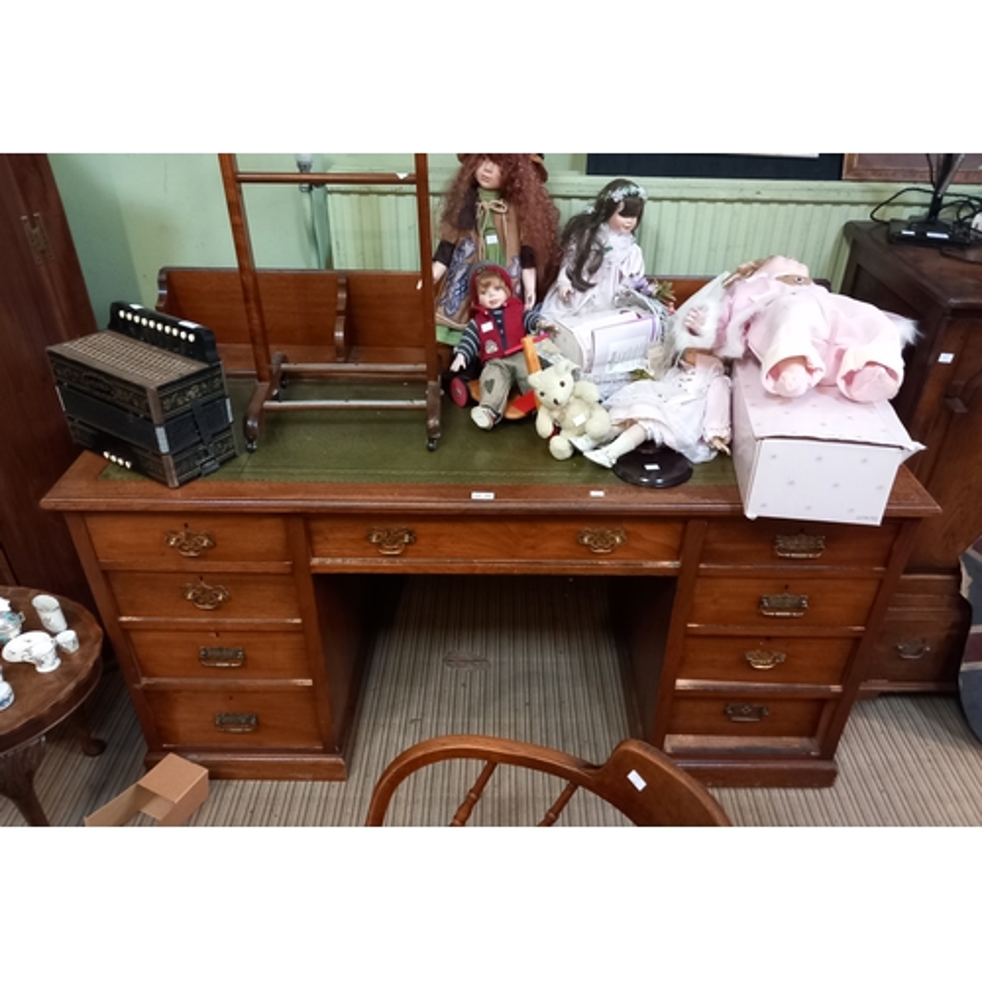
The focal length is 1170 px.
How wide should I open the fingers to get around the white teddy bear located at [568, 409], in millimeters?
128 millimeters.
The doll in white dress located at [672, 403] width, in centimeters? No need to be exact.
21 centimeters.
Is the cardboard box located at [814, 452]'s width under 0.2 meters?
Nope.
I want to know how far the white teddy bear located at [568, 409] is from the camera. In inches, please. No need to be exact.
87 inches.
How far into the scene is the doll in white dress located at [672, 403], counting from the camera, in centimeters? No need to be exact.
222 centimeters.
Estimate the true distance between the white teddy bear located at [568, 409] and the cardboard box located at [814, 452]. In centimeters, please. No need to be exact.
46 centimeters.
